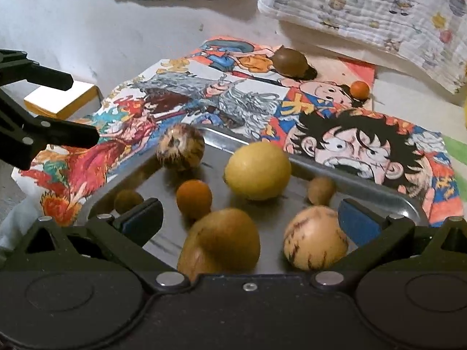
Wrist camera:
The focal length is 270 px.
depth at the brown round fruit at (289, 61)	464 mm
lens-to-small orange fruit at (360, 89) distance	426 mm
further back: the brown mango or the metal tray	The metal tray
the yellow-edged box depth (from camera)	877 mm
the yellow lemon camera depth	240 mm
